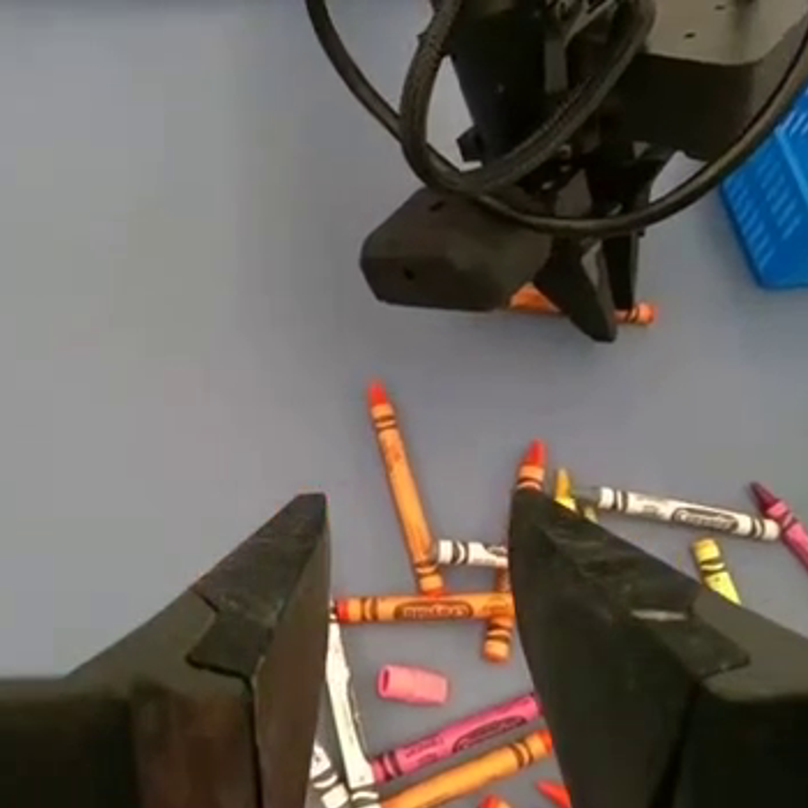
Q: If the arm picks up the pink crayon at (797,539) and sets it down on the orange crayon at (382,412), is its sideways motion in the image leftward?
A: yes
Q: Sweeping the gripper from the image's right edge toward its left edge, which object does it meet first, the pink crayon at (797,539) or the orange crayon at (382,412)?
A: the pink crayon
